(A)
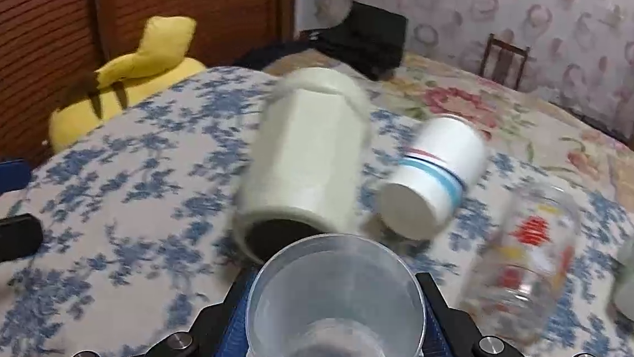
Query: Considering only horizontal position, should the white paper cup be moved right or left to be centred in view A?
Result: Left
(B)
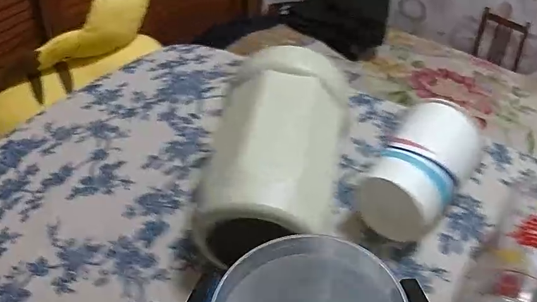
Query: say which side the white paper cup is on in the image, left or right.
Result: Right
